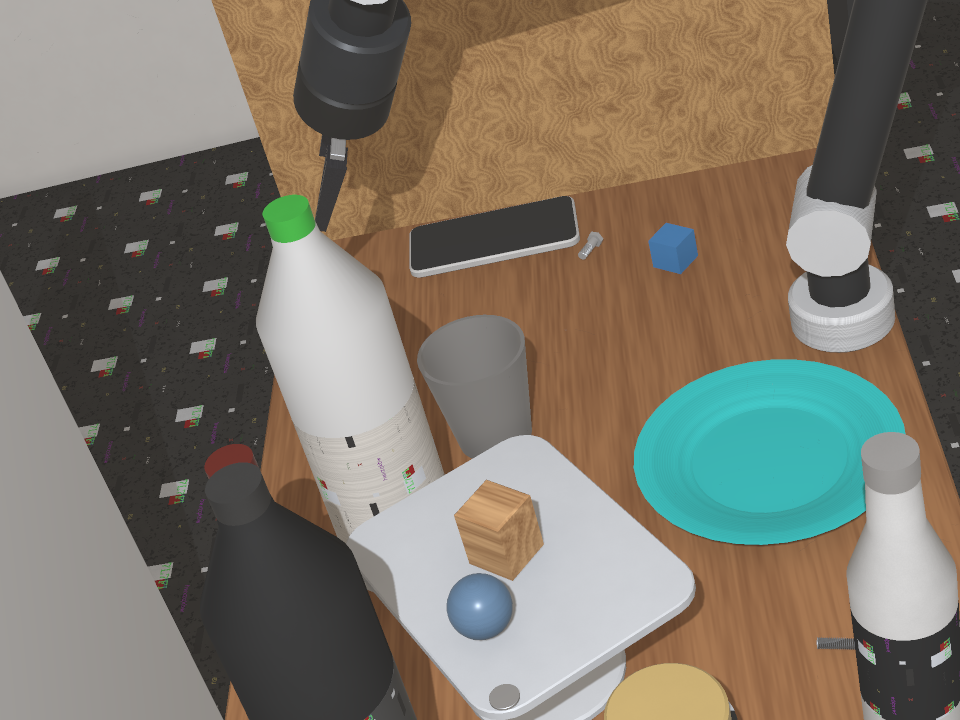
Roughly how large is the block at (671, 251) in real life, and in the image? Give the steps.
Actual size ≈ 3.9 cm
Edges: (667, 270), (678, 226)
Size in pixels = sqrt((678 - 667)^2 + (270 - 226)^2) = 45 px
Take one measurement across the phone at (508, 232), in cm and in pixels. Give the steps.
Actual size ≈ 15.6 cm
Edges: (409, 253), (576, 219)
Size in pixels = sqrt((576 - 409)^2 + (253 - 219)^2) = 170 px
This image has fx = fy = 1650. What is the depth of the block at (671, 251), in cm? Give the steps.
Depth = focal length * actual size / size in pixels = 1650 * 3.9 / 45 = 143.0 cm
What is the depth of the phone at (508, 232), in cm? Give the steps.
Depth = focal length * actual size / size in pixels = 1650 * 15.6 / 170 = 151.4 cm
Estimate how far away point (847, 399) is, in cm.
122.9
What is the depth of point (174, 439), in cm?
289.9
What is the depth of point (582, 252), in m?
1.454
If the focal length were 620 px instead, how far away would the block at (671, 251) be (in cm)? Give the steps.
Depth = focal length * actual size / size in pixels = 620 * 3.9 / 45 = 53.7 cm
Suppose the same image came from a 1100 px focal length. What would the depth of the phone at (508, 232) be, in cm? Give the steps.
Depth = focal length * actual size / size in pixels = 1100 * 15.6 / 170 = 100.9 cm
